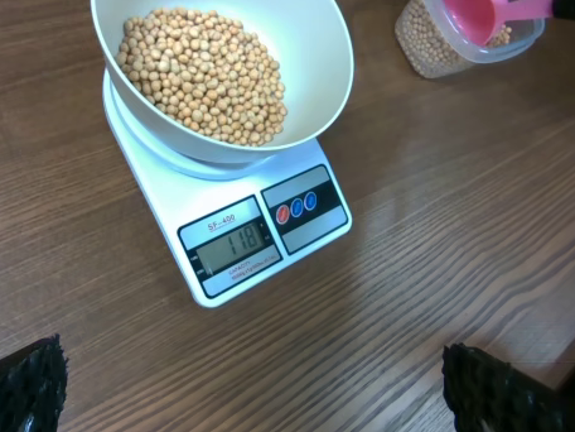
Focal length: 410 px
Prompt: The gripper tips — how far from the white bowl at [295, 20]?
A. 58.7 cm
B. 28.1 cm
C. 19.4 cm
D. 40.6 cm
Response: B

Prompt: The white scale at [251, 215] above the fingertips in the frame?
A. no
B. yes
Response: B

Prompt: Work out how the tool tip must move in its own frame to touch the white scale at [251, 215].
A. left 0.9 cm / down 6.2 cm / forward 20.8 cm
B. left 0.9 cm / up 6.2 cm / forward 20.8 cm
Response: A

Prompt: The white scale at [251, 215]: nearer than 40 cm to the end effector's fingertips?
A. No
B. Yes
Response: B

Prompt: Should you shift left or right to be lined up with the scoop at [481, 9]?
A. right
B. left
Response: A

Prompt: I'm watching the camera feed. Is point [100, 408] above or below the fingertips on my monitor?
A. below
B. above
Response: A

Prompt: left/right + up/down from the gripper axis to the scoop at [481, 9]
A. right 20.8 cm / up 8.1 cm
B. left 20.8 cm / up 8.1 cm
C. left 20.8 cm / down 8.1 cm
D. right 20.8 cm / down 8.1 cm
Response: A

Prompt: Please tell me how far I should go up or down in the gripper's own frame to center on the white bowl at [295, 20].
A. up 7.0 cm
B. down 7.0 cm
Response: A

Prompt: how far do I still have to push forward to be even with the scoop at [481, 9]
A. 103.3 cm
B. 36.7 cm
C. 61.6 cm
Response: B

